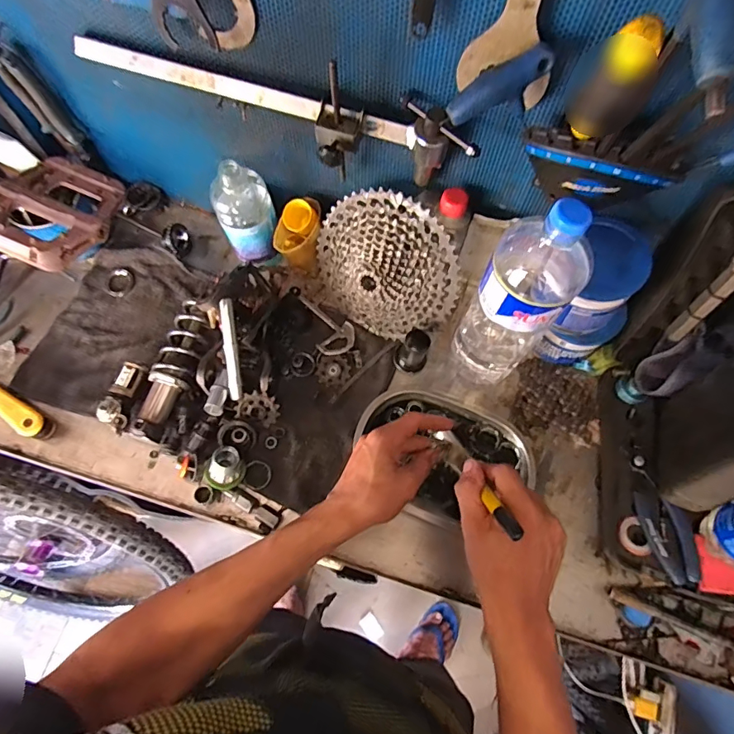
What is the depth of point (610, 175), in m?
0.422
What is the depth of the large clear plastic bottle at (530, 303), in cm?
51.1
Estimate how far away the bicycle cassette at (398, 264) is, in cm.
59.3
